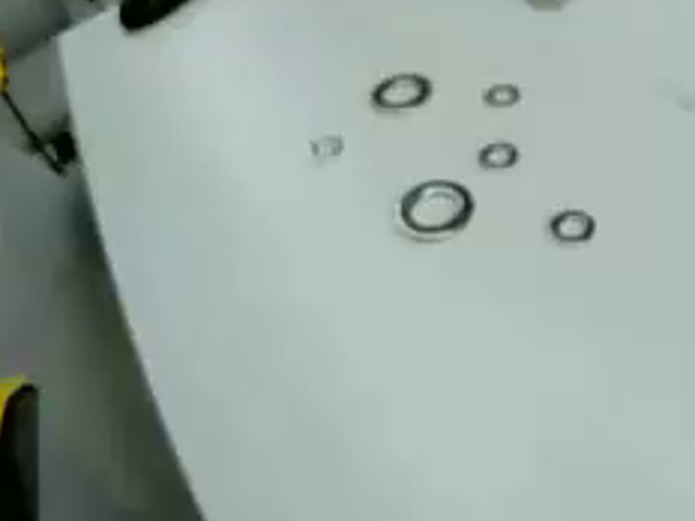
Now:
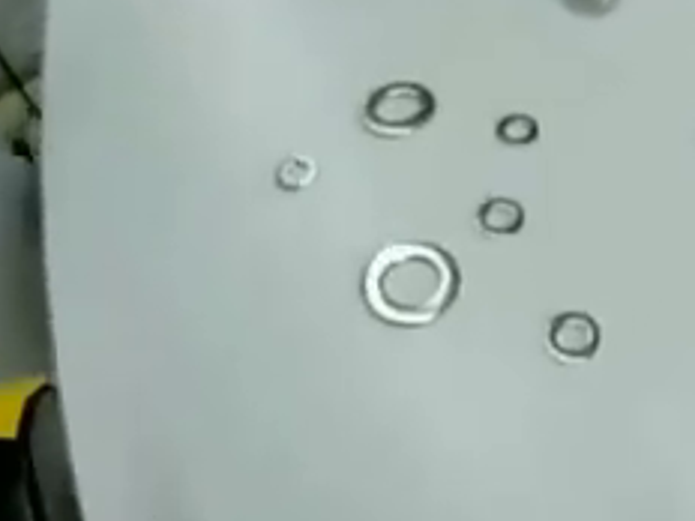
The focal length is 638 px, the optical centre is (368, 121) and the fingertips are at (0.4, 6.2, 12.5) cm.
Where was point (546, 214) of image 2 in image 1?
[535, 149]
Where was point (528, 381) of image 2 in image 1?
[540, 267]
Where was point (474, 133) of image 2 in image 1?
[467, 102]
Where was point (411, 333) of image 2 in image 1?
[436, 245]
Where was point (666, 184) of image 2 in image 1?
[630, 118]
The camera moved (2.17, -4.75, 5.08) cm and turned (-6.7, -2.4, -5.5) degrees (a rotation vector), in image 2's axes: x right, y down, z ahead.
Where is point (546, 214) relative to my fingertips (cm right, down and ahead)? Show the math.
Match in image 1: (535, 149)
Lens distortion: small
Without the rotation = (535, 149) rotated by (6.7, 2.4, 5.5) degrees = (564, 92)
Shift in y = 92 - 214 = -122 px
Pixels from centre = 92 - 121 = -29 px
Depth = (focal length * move down - pixels from centre * move ahead) / shift = (638 * (-4.75) - (-29) * 5.08) / (-122) = (-3030.5 - (-147.32)) / (-122) = -2883.18 / (-122) = 23.6 cm
Right of the camera ≈ 6.8 cm
Down from the camera ≈ 3.5 cm
Offset = (right, down, depth) - fingertips = (6.8, 3.5, 23.6) - (0.4, 6.2, 12.5) = (6.4, -2.7, 11.1) cm
Would the fingertips close on that exact spot? no
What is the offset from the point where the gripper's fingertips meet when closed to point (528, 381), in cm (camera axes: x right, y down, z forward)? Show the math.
Match in image 1: (540, 267)
Lens distortion: too large to triangulate
Depth ≈ 18.3 cm
Right of the camera ≈ 5.0 cm
Down from the camera ≈ 8.1 cm
Offset = (right, down, depth) - fingertips = (5.0, 8.1, 18.3) - (0.4, 6.2, 12.5) = (4.6, 1.9, 5.8) cm
Would the fingertips close on that exact spot? no
